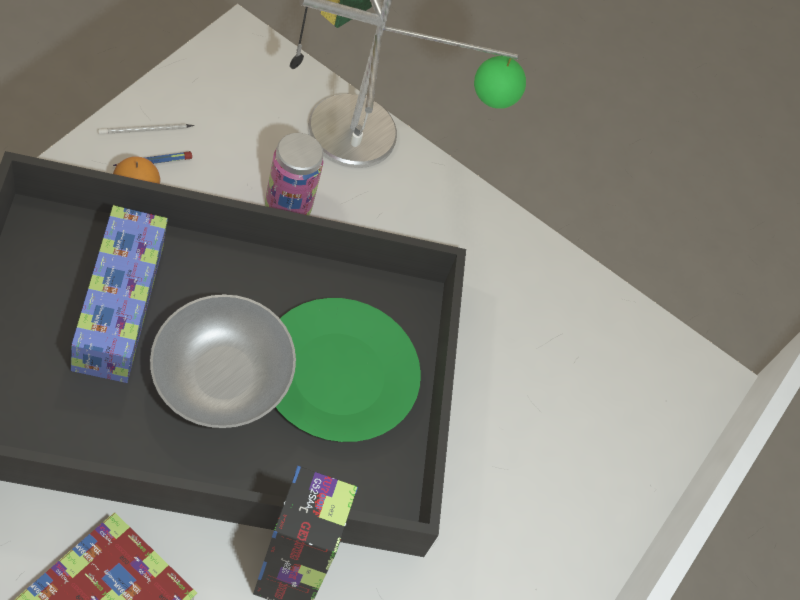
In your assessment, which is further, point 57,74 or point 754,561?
point 57,74

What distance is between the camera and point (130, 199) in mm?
1551

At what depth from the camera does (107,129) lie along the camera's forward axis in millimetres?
1646

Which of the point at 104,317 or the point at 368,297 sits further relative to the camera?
the point at 368,297

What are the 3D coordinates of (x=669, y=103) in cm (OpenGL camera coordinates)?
(64.8, 47.2, -289.3)

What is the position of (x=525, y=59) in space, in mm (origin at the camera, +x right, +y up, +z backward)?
(299, 573, -2870)

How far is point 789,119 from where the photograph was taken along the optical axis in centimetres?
295.0

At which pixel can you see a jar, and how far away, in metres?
(295, 174), 1.542 metres

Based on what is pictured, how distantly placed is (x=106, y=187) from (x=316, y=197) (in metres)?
0.291

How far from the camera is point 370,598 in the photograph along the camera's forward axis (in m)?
1.391

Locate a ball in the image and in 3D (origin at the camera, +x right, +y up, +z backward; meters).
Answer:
(500, 82), at (0.126, 0.273, -1.512)

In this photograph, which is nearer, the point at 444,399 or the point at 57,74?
the point at 444,399

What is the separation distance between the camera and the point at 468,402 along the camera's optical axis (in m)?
1.551

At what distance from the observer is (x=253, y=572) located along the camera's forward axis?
1378 mm

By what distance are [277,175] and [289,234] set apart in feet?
0.260

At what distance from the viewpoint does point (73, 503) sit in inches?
54.19

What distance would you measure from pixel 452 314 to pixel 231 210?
31.4 cm

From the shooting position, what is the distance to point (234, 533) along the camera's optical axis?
1.397 m

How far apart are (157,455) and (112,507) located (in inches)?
3.18
